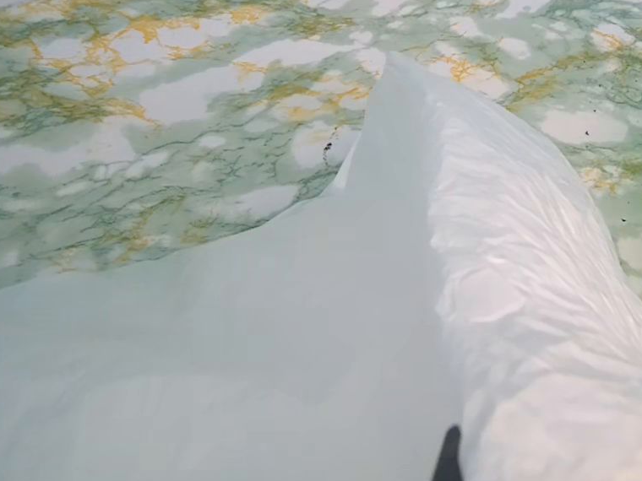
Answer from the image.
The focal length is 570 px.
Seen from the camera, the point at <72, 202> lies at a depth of 17 in.
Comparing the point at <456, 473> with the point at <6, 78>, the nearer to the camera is the point at <456, 473>.
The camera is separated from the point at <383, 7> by 21 in.
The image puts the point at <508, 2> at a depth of 21 in.
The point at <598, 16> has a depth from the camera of 21 in.
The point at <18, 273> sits 16 in from the camera.
